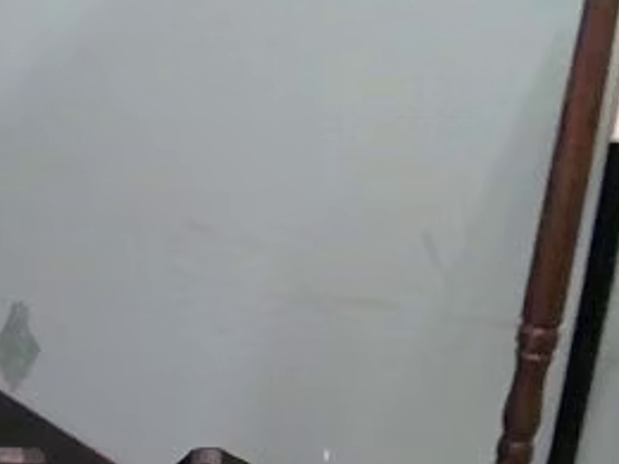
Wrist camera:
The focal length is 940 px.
Operator: How far is pixel [408, 284] from where the picture was taken in centimetres?
Robot: 49.1
Operator: Looking at this photo, is pixel [194, 251] or pixel [467, 22] farther from where the picture was taken?
Robot: pixel [194, 251]
Operator: Tell me whether pixel [505, 222] is closer to the camera than pixel [272, 274]. Yes or no?
Robot: yes
Operator: How much distance separates the camera from pixel [470, 427] in centimetres?
Robot: 47.0
Operator: Depth estimate for pixel [60, 79], please. (in centimetres)
Robot: 66.8
Operator: What is the distance between pixel [505, 222] and pixel [194, 251], measured point to point in centimetres?
Robot: 20.9
